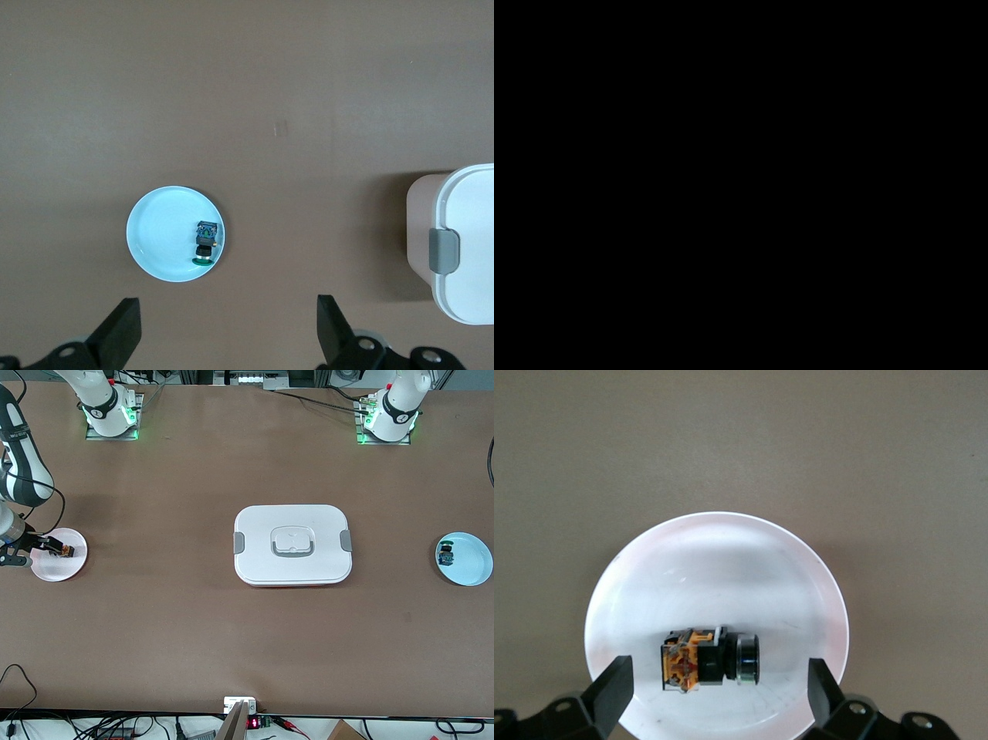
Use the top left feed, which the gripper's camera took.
- From where this photo was taken, how far away is the box near (x=463, y=247)? In inches, please. Leave out the unit.
= 16.3
- In this image, is pixel (x=335, y=187) over 9 inches away from the camera?
= yep
- How far from the camera would you say pixel (x=153, y=70) is? In inches, please. Leave out the unit.
= 21.4
- What depth does the camera see pixel (x=101, y=238) at? In inches, please. Leave out the unit.
= 22.8
- How far apart, point to point, are pixel (x=406, y=271) and the box near (x=463, y=247)? In inches, please. Leave out the unit.
= 7.1
